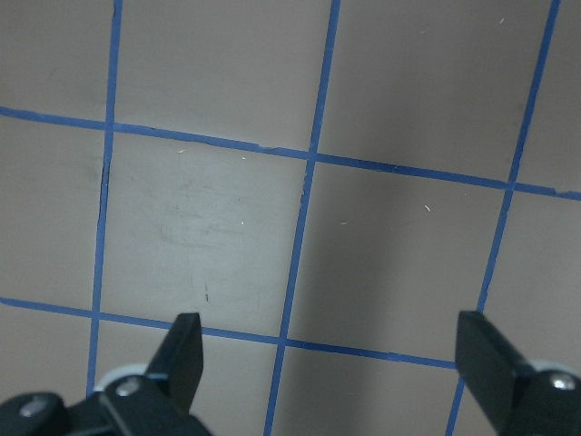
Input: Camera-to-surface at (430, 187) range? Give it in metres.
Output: 0.506 m
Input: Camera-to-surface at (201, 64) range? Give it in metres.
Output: 0.483 m
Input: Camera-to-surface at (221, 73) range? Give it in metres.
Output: 0.484 m
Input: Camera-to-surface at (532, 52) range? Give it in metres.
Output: 0.478 m
